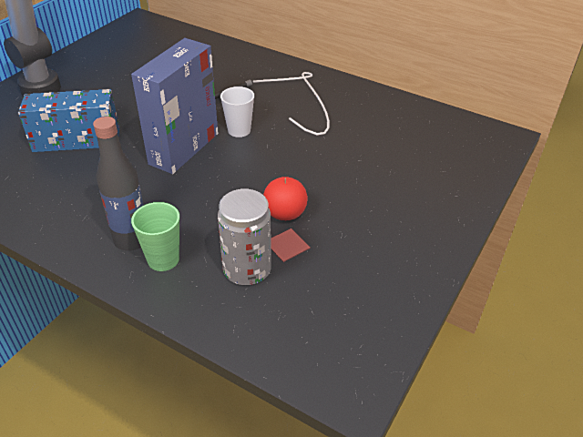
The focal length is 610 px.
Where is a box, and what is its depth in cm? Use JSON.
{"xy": [65, 118], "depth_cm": 114.0}
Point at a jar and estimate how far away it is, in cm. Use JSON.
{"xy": [245, 236], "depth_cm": 86.5}
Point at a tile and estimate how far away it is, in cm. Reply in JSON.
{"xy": [288, 245], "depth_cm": 100.7}
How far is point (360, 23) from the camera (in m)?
1.396
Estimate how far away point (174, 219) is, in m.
0.948
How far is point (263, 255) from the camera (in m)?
0.911
